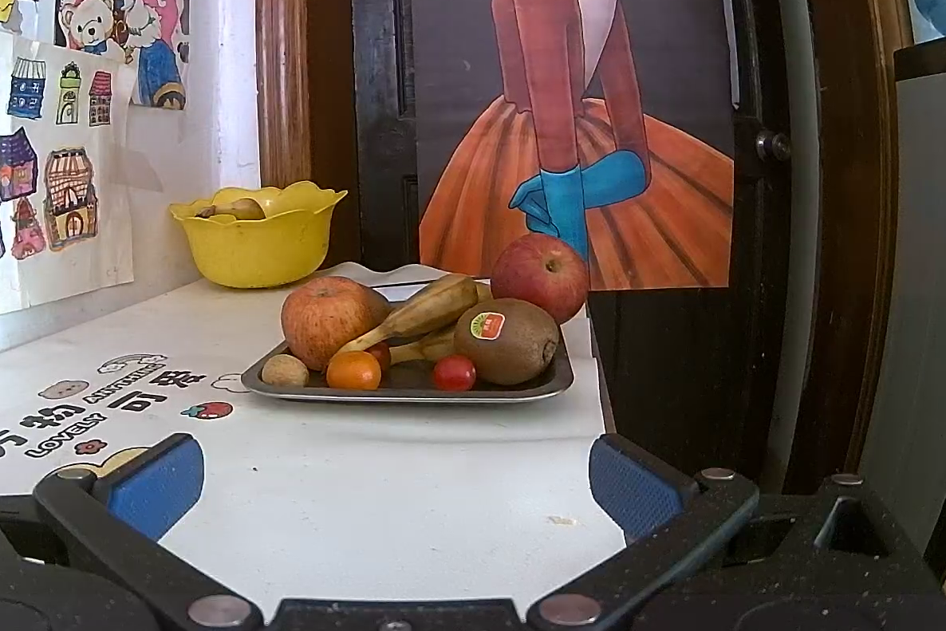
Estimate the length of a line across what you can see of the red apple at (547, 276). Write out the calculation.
Actual size: about 6.7 cm
Endpoints: (499, 257), (586, 293)
Size in the image = sqrt((586 - 499)^2 + (293 - 257)^2) = 94 px
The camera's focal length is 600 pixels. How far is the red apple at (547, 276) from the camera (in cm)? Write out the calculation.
Distance = focal length * actual size / size in the image = 600 * 6.7 / 94 = 42.8 cm
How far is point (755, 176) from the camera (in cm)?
99.8
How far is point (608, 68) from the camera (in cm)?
97.7
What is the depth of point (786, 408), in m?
1.030
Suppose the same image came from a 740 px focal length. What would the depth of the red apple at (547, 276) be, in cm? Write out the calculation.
Distance = focal length * actual size / size in the image = 740 * 6.7 / 94 = 52.7 cm
